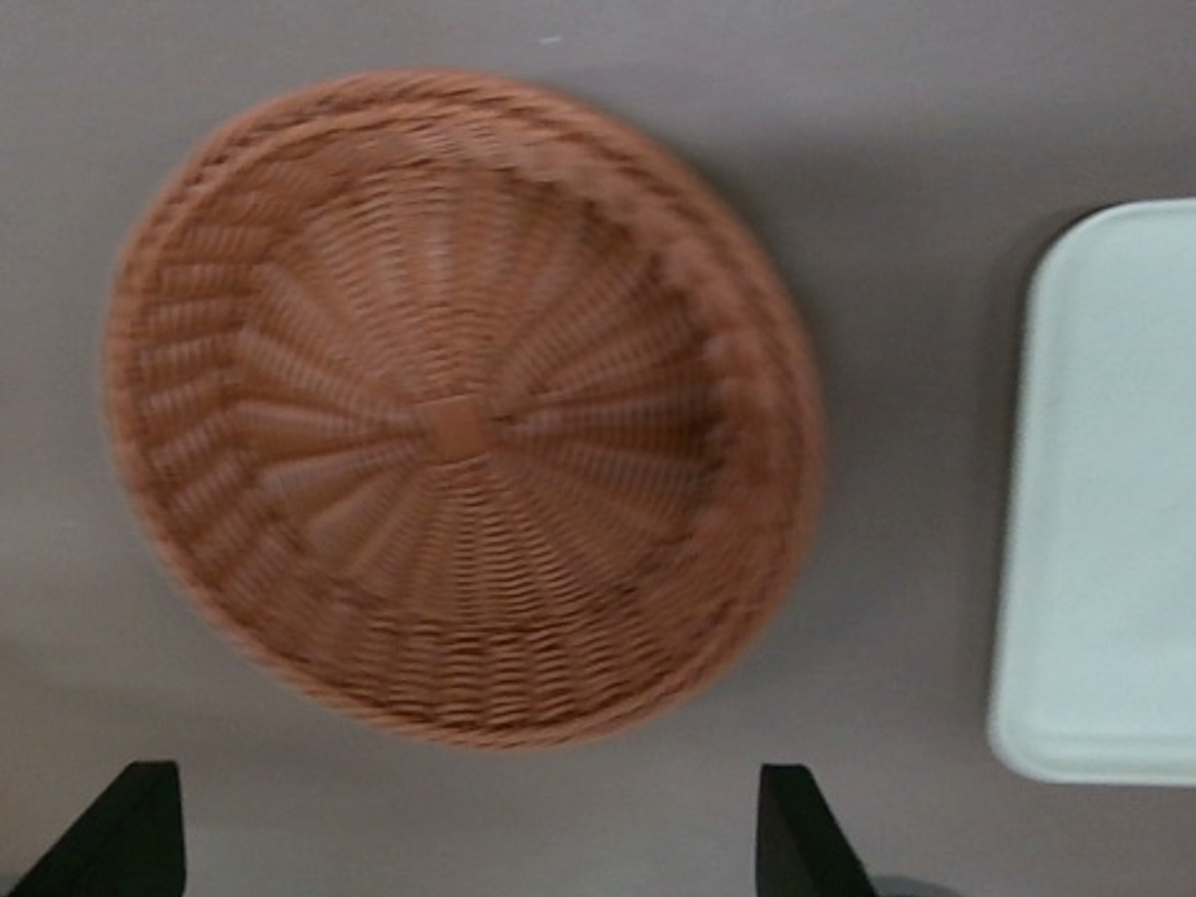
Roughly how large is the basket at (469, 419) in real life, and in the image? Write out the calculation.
Real span ≈ 28.4 cm
Edges: (152, 209), (774, 605)
Apparent span = √((774 - 152)² + (605 - 209)²) = 737 px
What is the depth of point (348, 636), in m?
0.466
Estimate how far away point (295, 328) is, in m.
0.425
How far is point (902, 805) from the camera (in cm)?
49.0
